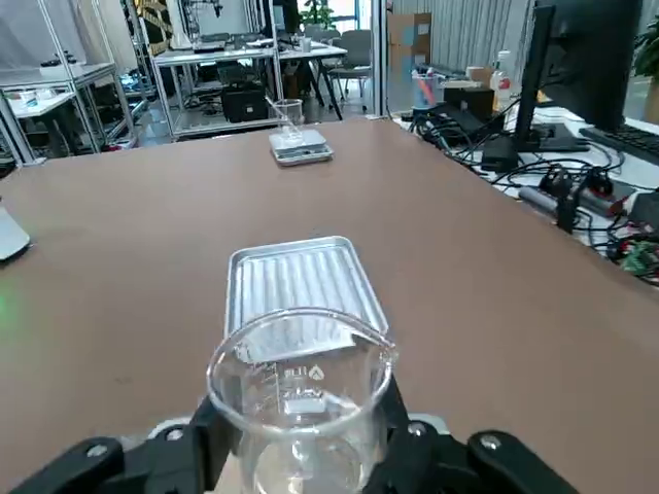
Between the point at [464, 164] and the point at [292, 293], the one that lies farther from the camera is the point at [464, 164].
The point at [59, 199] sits 94.7 cm from the camera.
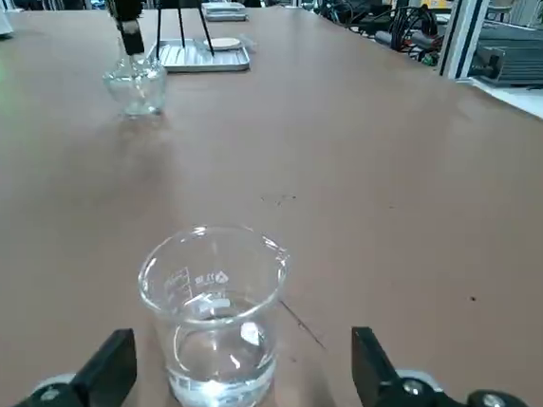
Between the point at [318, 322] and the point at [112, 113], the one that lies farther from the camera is the point at [112, 113].
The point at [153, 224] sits 29.0 cm from the camera.
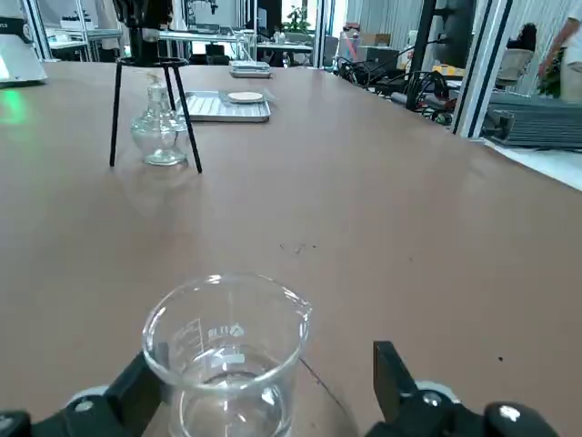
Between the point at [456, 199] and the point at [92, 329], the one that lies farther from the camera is the point at [456, 199].
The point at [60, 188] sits 38.1 cm from the camera.
